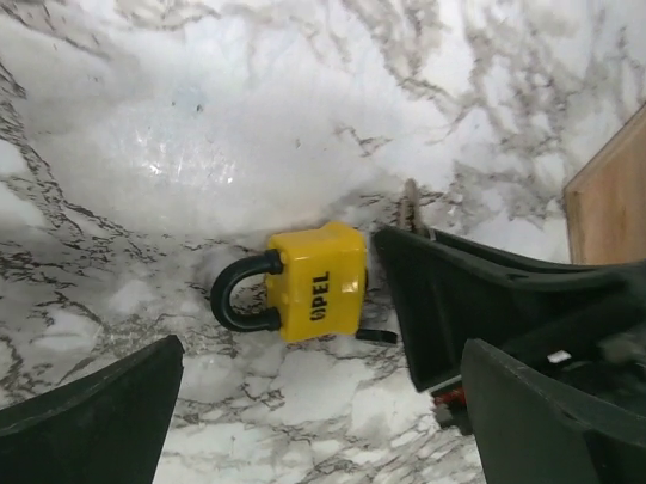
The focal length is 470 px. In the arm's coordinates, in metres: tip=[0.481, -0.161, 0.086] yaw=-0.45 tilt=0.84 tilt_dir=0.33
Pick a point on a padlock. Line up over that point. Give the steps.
Padlock: pixel (314, 282)
Where the gripper would land: (242, 306)
Gap right in the image ≈ 0.025 m
Gap up in the image ≈ 0.009 m
Image right, in the arm's axes = (cos(yaw), sin(yaw)) = (cos(-0.45), sin(-0.45)) = (0.900, -0.435)
Image up, in the arm's axes = (-sin(yaw), cos(yaw)) = (0.435, 0.900)
Move = gap right × image right + gap up × image up = 0.025 × (0.900, -0.435) + 0.009 × (0.435, 0.900) = (0.026, -0.003) m
Target = tip + move = (0.481, -0.161) + (0.026, -0.003) = (0.507, -0.164) m
Length of the move = √(0.026² + (-0.003)²) = 0.026 m
Lined up before the move (within 0.02 m)? 0.026 ≥ 0.02, so no
